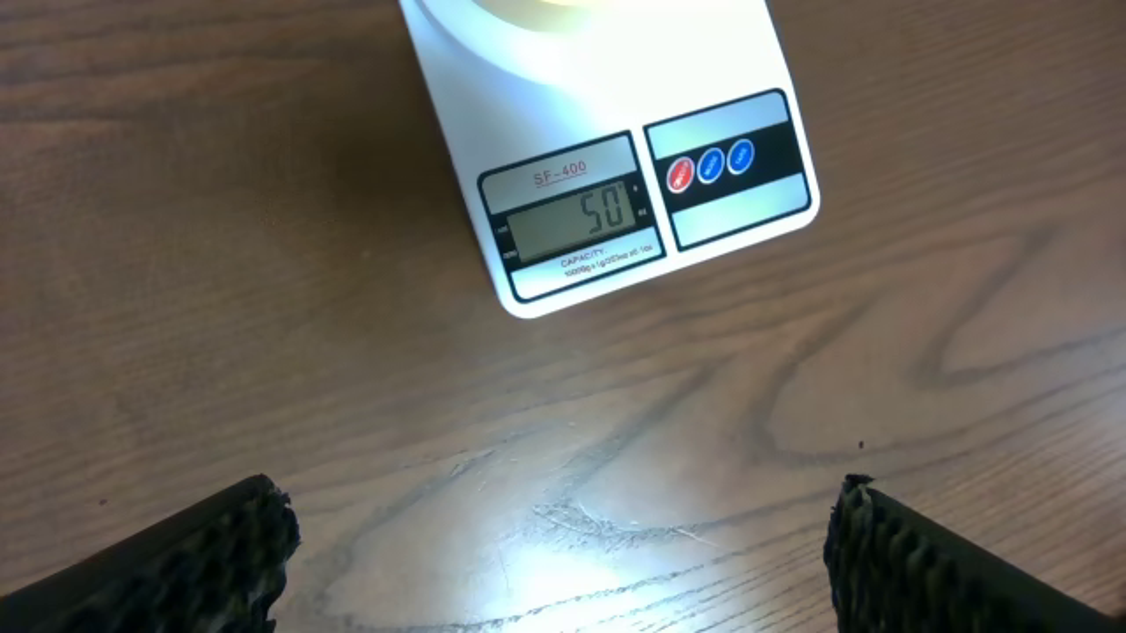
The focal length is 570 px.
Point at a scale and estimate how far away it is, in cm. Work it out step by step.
Location: (616, 104)
Opposite edges: (454, 163), (784, 56)
Size in pixels = sqrt((784 - 454)^2 + (163 - 56)^2) = 347 px
Physical size ≈ 15.2 cm
Distance from the camera = focal length * physical size / size in pixels = 570 * 15.2 / 347 = 25.0 cm
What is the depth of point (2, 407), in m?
0.22
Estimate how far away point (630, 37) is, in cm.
23.4
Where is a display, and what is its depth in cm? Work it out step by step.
Location: (588, 217)
Opposite edges: (514, 237), (629, 204)
Size in pixels = sqrt((629 - 514)^2 + (237 - 204)^2) = 120 px
Physical size ≈ 5.0 cm
Distance from the camera = focal length * physical size / size in pixels = 570 * 5.0 / 120 = 23.8 cm
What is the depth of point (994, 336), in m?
0.29
